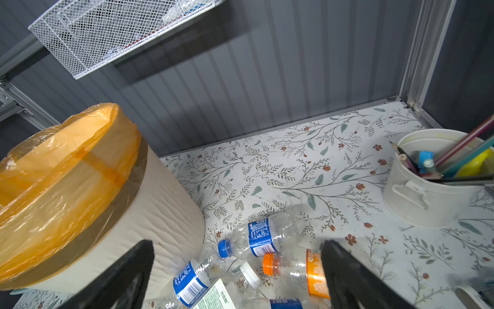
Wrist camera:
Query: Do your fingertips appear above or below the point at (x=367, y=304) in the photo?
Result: above
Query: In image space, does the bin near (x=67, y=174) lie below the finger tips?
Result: no
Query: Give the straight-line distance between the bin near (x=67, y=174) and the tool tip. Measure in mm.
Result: 203 mm
